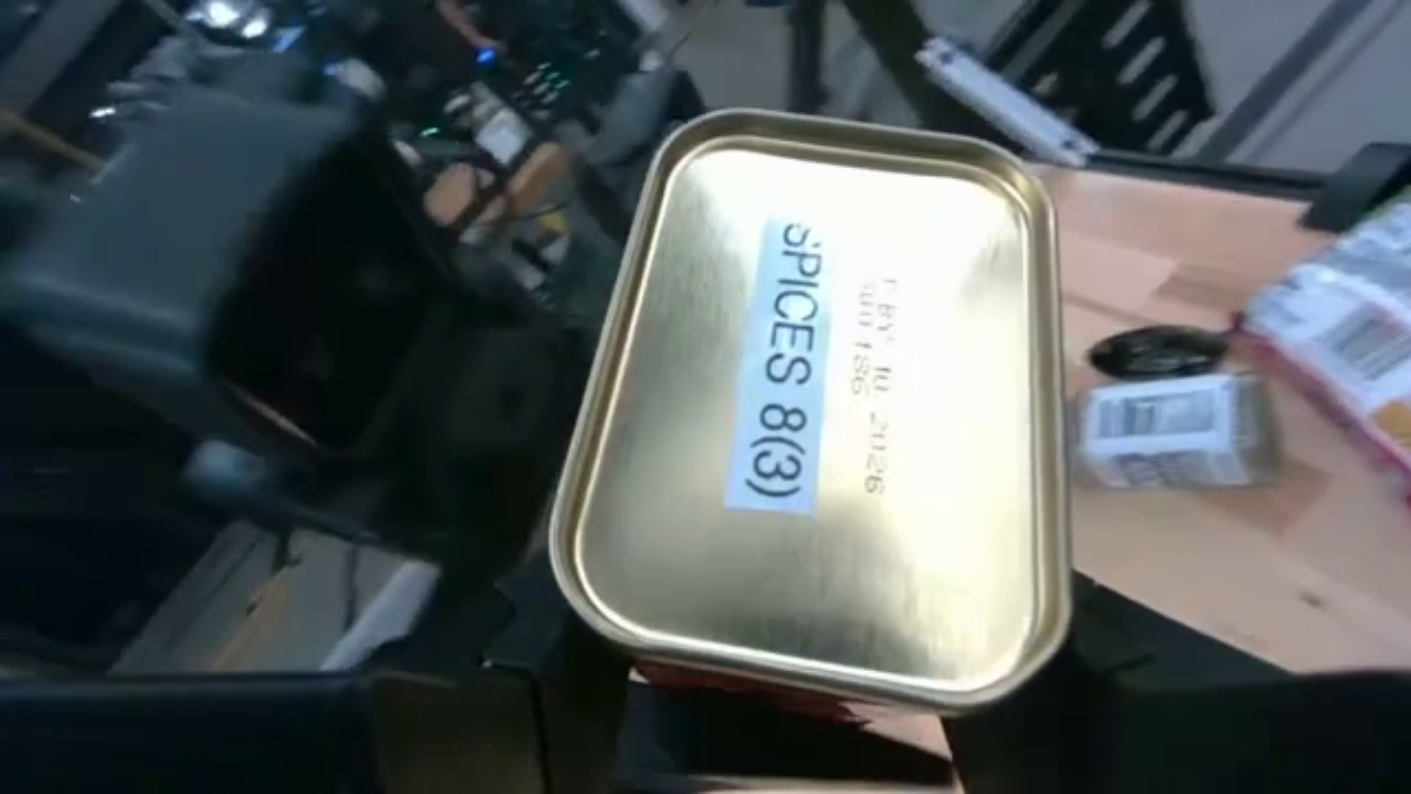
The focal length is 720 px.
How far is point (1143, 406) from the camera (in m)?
0.354
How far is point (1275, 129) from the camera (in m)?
1.390
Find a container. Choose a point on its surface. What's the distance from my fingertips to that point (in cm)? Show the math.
Where the fingertips would meet: at (776, 529), depth ≈ 11.0 cm
Container: at (810, 521), depth ≈ 6.8 cm
Ahead = object depth - fingertip depth = 6.8 - 11.0 = -4.2 cm
Right of the fingertips ≈ -0.1 cm
Down from the fingertips ≈ -0.8 cm
Total distance = √(ahead² + right² + down²) = √((-4.2)² + (-0.1)² + (-0.8)²) = 4.3 cm
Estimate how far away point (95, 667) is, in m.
3.903
